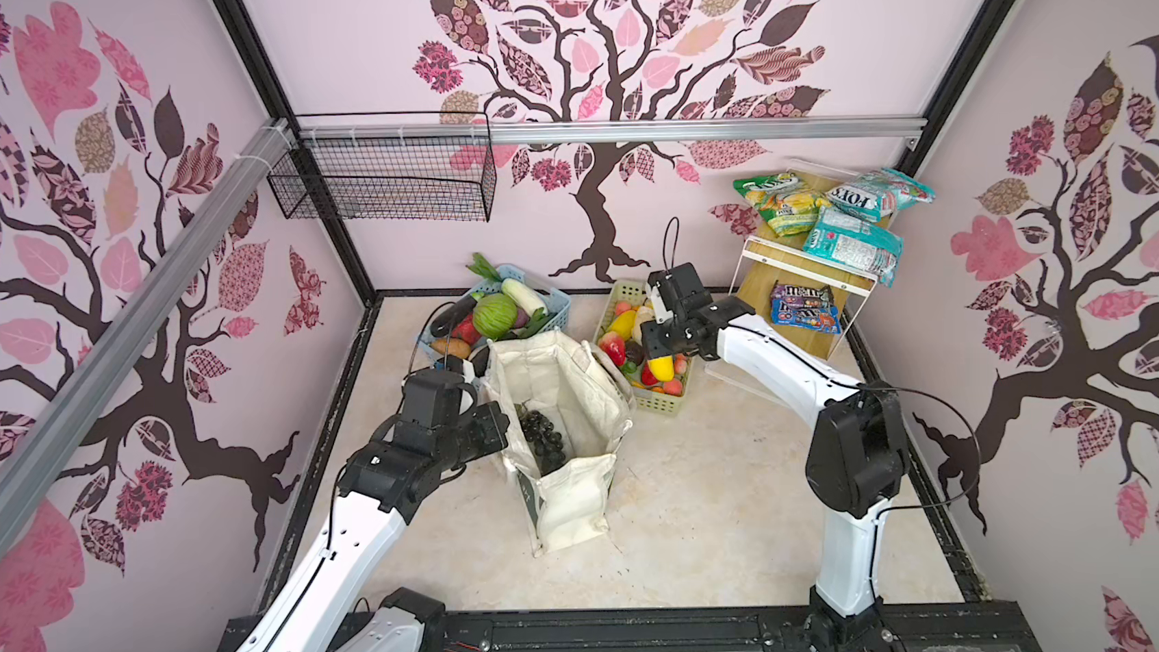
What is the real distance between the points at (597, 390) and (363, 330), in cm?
69.5
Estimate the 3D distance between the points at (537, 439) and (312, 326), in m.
0.530
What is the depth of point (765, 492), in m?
0.912
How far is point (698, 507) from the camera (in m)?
0.896
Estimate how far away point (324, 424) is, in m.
1.055
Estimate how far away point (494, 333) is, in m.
1.049
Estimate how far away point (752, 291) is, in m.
1.010
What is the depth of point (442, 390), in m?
0.562
